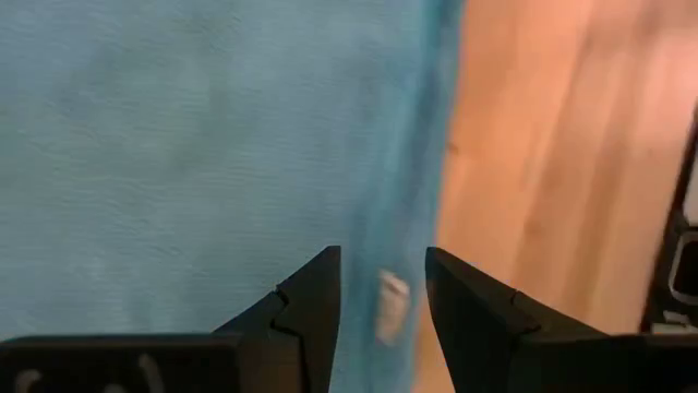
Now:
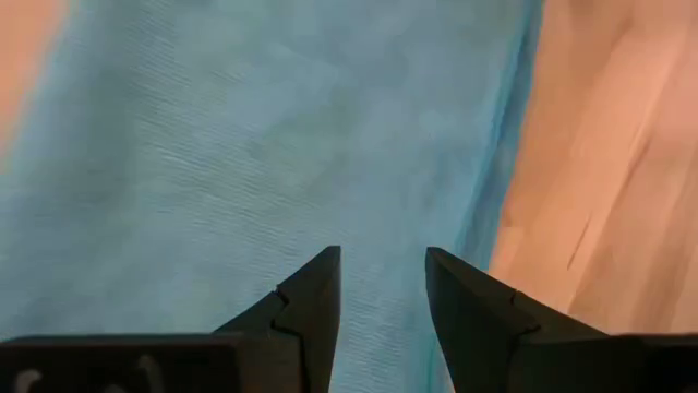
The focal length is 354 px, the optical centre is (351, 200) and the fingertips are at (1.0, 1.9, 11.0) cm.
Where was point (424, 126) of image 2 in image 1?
[333, 37]
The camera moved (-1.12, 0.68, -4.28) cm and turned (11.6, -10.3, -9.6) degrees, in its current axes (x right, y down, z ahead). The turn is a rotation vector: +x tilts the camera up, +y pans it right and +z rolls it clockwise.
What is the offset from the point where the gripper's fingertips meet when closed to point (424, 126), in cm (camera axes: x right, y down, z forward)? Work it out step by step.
Same point in image 1: (333, 37)
Lens distortion: small
Without the rotation = (333, 37) rotated by (-11.6, 10.3, 9.6) degrees = (416, 120)
Parallax in x = 416 - 424 = -8 px, too small to triangulate
Depth ≈ 17.2 cm
Right of the camera = (x - centre x) * depth / focal length = (424 - 351) * 17.2 / 354 = 3.5 cm
Down from the camera = (y - centre y) * depth / focal length = (126 - 200) * 17.2 / 354 = -3.6 cm
Offset = (right, down, depth) - fingertips = (3.5, -3.6, 17.2) - (1.0, 1.9, 11.0) = (2.5, -5.5, 6.2) cm
Is that point where the fingertips would close? no
